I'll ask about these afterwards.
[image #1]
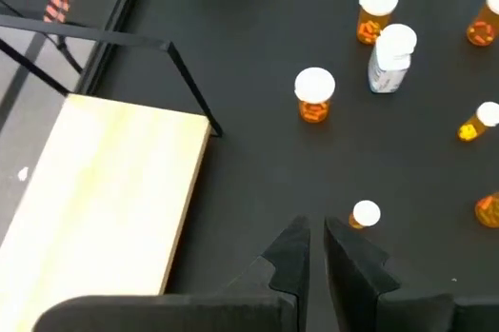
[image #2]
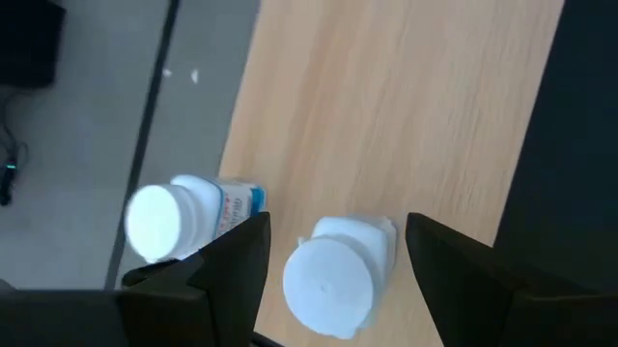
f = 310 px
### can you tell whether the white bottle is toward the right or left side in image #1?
right

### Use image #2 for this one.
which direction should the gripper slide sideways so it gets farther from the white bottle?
right

